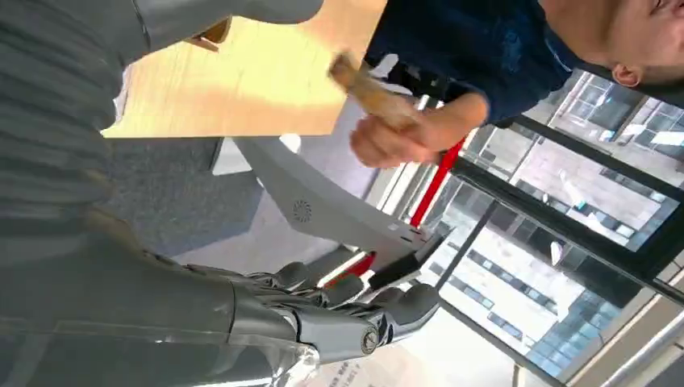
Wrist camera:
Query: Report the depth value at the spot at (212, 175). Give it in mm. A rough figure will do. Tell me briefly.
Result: Around 1611mm.
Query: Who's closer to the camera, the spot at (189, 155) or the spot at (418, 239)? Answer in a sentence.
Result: The nearer one is the spot at (418, 239).
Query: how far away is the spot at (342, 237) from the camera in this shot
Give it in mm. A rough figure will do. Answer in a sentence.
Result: Its depth is about 1132mm.
